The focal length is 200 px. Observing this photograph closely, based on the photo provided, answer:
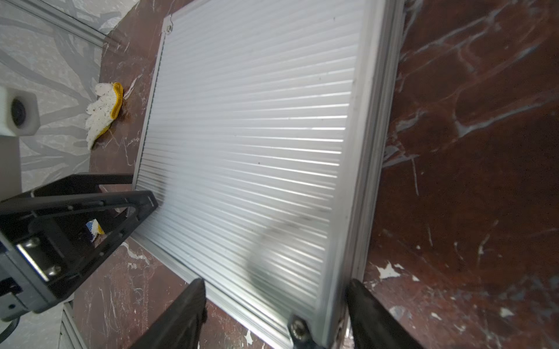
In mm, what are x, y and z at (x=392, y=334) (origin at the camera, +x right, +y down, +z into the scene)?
(38, 47, 62)

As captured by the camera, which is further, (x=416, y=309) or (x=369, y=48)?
(x=416, y=309)

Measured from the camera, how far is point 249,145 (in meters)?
0.120

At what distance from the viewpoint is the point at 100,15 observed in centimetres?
51.6

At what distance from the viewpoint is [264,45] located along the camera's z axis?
0.405 feet

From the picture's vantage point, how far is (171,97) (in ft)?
0.600

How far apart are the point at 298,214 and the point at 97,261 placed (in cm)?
14.9

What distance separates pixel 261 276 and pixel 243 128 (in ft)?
0.268

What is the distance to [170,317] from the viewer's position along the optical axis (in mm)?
70

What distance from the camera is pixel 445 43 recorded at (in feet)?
0.397

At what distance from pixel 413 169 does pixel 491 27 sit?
0.271 ft

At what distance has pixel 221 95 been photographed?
0.141 meters

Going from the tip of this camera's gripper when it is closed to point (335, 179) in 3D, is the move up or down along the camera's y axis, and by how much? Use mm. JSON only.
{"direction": "up", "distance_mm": 49}

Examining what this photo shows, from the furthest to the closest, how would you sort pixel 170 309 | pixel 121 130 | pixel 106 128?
pixel 106 128
pixel 121 130
pixel 170 309

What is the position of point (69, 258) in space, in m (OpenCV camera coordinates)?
(-0.141, 0.053, 0.135)

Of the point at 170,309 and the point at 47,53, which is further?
the point at 47,53

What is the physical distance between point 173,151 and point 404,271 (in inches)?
7.50

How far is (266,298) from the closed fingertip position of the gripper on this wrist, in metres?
0.012

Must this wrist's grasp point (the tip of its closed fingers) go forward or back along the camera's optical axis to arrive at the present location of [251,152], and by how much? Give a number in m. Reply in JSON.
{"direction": "forward", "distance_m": 0.023}

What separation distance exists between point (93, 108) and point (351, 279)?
2.286 ft

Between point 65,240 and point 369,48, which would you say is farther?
point 65,240

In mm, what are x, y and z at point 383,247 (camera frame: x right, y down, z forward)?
(74, 45, 131)

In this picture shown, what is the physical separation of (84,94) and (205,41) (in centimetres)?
65.8

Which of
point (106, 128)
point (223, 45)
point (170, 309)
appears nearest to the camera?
point (170, 309)

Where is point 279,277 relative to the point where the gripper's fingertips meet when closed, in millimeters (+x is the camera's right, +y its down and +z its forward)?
(3, -3, 4)

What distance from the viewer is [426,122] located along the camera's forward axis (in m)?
0.123

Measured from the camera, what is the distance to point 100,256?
0.142 meters
